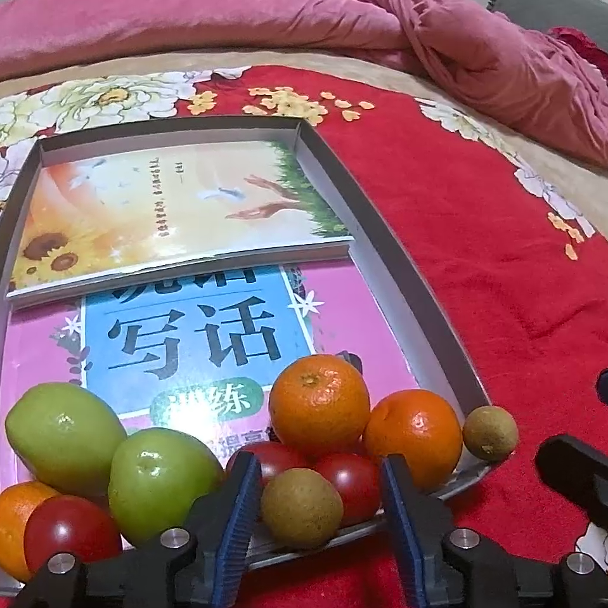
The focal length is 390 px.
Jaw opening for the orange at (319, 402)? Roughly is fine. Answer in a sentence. In reality, the orange at (319, 402) is 4 cm wide.
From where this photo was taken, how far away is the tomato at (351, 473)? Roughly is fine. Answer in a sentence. The depth of the tomato at (351, 473) is 14 cm.
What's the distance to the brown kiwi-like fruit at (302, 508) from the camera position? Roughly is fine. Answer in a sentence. From the viewpoint of this photo, the brown kiwi-like fruit at (302, 508) is 11 cm away.
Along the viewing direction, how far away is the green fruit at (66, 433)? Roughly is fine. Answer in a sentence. From the viewpoint of this photo, the green fruit at (66, 433) is 11 cm away.
